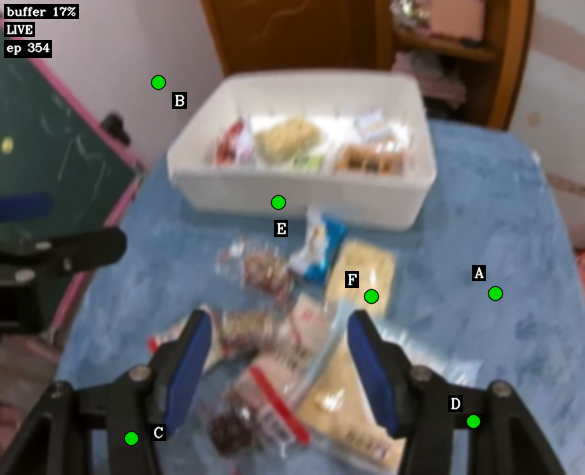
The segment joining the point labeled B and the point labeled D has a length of 135.2 cm.
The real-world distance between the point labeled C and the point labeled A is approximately 33.5 cm.
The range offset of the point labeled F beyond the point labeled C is 20.7 cm.
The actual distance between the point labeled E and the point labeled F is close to 14.8 cm.
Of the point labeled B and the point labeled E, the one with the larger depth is the point labeled B.
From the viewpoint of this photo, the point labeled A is 26.2 cm away.
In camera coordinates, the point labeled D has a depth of 6.4 cm.
